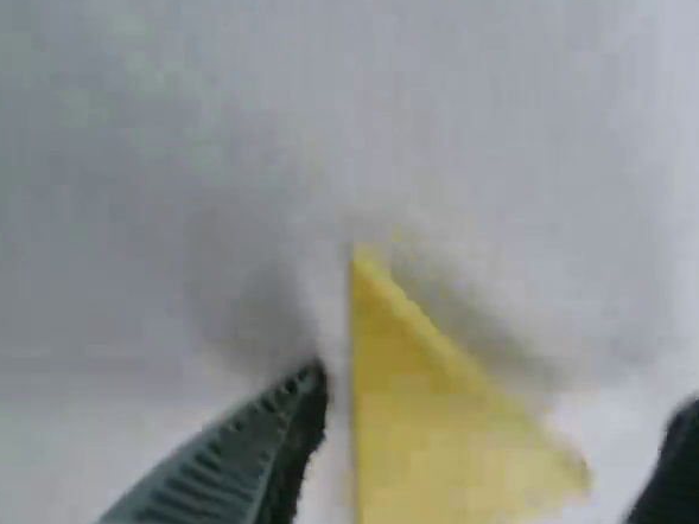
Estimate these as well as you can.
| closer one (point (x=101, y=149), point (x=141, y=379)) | Point (x=101, y=149). |
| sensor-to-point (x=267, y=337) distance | 11.2 centimeters. |
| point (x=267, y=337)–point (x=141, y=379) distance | 2.9 centimeters. |
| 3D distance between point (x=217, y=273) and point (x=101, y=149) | 3.0 centimeters. |
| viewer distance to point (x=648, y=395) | 11.8 centimeters. |
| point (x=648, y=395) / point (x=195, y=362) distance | 9.9 centimeters. |
